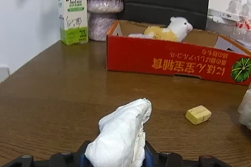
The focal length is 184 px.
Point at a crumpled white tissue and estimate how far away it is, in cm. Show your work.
Position in the image: (122, 142)
Opposite edges: (95, 138), (144, 151)
Size in the image = sqrt((144 - 95)**2 + (151 - 138)**2) = 51 px
Actual size ~ 3.6 cm
Distance = focal length * actual size / size in the image = 184 * 3.6 / 51 = 13.0 cm
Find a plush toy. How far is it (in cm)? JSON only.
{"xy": [169, 31], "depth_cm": 44.3}
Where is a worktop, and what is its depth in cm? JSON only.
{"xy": [43, 108], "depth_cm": 24.5}
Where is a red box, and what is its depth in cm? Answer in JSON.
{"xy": [179, 62], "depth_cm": 33.0}
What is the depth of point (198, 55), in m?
0.316
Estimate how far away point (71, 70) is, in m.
0.361
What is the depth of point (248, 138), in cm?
19.8
